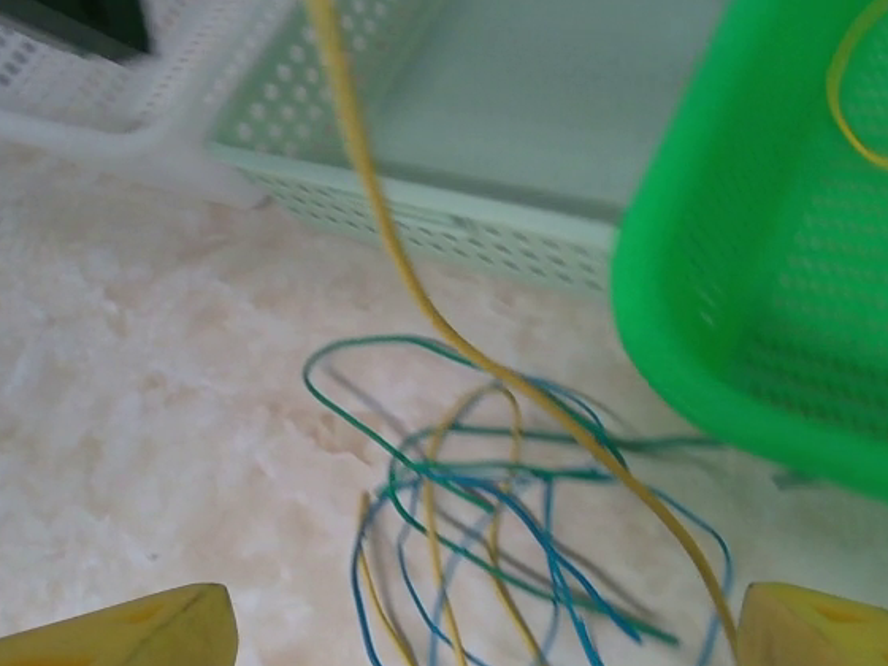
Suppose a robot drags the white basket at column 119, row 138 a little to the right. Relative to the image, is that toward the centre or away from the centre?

toward the centre

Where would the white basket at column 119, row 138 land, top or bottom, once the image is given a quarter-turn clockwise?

top

